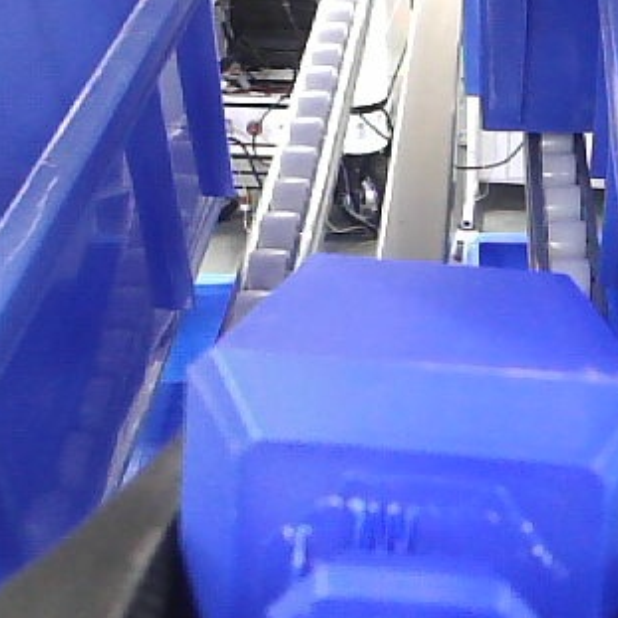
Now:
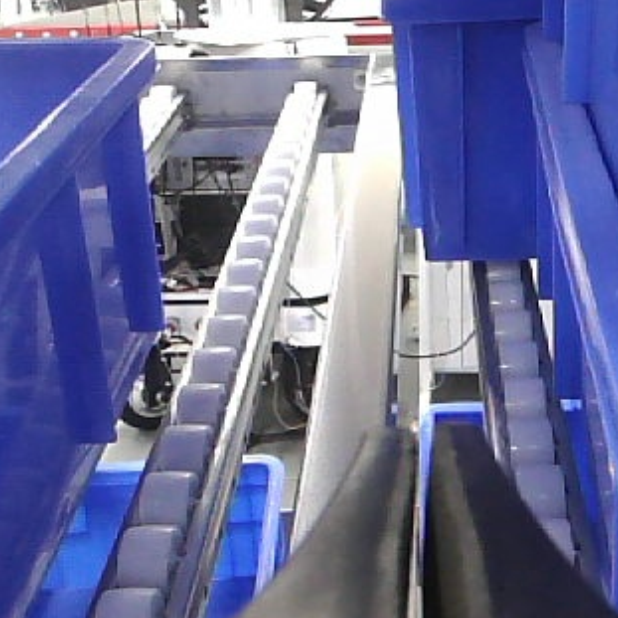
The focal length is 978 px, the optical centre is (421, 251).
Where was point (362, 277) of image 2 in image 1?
[422, 147]
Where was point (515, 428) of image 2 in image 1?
hidden
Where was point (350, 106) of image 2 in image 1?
out of view
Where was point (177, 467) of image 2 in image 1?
hidden
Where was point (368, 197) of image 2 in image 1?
[427, 55]
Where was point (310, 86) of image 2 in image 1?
out of view
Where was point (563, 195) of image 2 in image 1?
out of view
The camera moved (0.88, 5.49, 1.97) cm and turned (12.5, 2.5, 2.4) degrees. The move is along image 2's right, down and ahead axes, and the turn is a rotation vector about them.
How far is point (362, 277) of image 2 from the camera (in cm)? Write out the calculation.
Match in image 1: (422, 147)
Lens distortion: small
With the camera's turn undone = (422, 147) rotated by (-12.5, -2.5, -2.4) degrees = (379, 362)
Disparity in y = 362 - 277 = 85 px
Pixels from centre = 362 - 251 = 111 px
Depth = (focal length × move down - pixels from centre × move ahead) / disparity = (978 × 5.49 - 111 × 1.97) / 85 = (5369.22 - 218.67) / 85 = 5150.55 / 85 = 60.6 cm
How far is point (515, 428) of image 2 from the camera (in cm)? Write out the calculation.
Match in image 1: hidden, so can't triangulate
Estimated depth ≈ 50.3 cm
